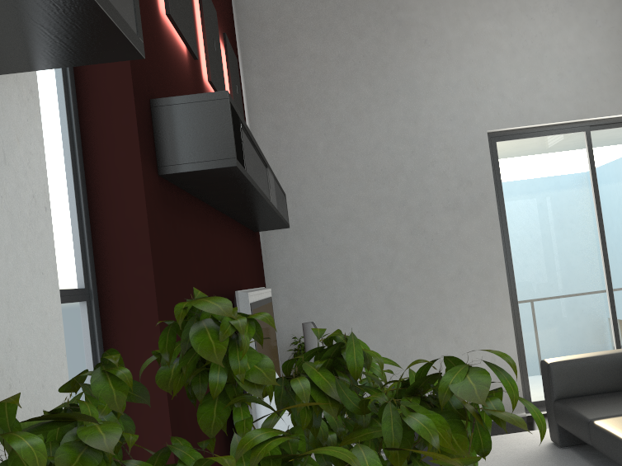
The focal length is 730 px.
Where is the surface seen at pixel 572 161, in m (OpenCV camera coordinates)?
(2.53, -0.69, 6.93)

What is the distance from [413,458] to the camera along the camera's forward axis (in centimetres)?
103

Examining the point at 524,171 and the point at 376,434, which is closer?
the point at 376,434

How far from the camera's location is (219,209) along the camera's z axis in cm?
430

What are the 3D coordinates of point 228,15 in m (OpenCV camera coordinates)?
(-0.72, -1.93, 6.54)

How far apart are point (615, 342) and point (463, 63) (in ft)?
9.94

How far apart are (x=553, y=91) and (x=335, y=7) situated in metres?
2.23

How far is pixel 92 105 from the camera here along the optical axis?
2.65 metres

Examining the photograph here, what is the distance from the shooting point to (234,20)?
6996mm

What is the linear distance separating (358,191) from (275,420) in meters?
5.79

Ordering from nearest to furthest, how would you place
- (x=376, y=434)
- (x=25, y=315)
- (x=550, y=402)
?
(x=376, y=434) → (x=25, y=315) → (x=550, y=402)

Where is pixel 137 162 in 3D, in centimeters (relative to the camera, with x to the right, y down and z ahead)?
(-61, -25, 263)

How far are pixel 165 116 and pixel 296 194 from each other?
4.01 meters

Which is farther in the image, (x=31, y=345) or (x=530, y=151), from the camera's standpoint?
(x=530, y=151)

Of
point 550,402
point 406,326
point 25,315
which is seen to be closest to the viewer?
point 25,315

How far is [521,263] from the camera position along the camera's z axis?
6882mm

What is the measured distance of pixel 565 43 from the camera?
689 cm

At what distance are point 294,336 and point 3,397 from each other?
5.49 m

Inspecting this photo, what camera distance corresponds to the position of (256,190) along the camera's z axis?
12.0ft

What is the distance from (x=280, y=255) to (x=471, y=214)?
72.1 inches

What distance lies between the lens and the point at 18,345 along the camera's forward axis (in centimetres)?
145

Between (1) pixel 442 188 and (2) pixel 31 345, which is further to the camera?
(1) pixel 442 188

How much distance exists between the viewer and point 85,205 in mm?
2594
